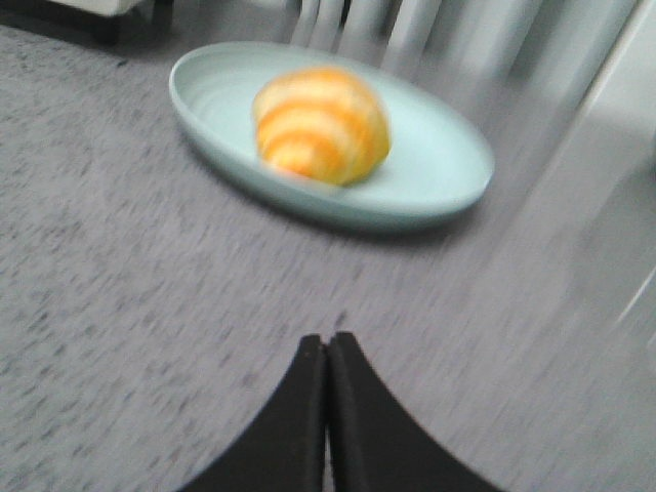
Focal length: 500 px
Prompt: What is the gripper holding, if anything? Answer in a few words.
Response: Nothing

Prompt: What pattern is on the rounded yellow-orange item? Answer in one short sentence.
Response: It has curved orange and pale yellow stripes.

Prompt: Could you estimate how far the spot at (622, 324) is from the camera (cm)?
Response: 26.7

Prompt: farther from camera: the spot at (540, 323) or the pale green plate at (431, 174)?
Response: pale green plate at (431, 174)

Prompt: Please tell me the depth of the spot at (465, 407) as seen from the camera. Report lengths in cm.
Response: 19.0

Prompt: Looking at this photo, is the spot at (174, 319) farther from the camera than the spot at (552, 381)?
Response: no

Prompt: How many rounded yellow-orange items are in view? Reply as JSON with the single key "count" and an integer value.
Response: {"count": 1}

